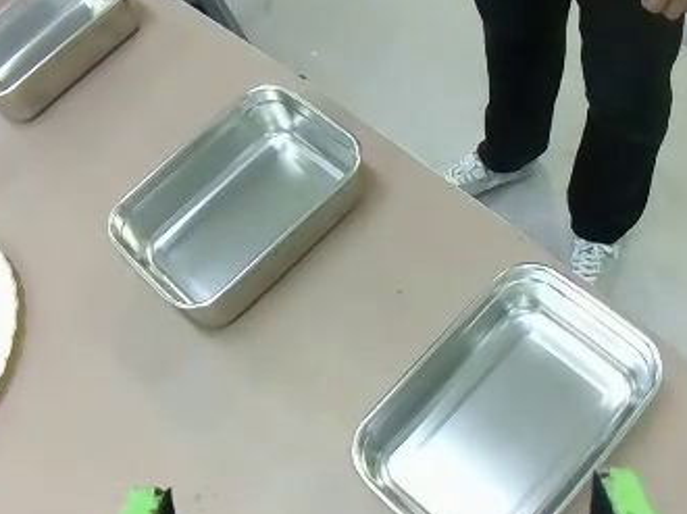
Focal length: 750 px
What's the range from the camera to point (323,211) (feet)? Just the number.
1.8

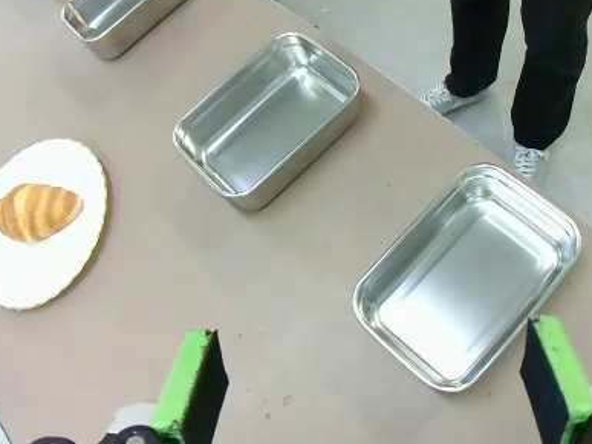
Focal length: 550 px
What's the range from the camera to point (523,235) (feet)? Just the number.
1.6

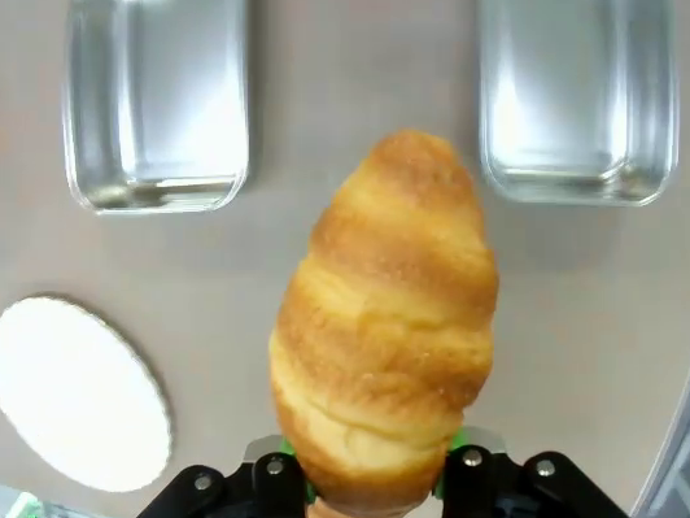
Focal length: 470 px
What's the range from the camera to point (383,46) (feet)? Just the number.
0.9

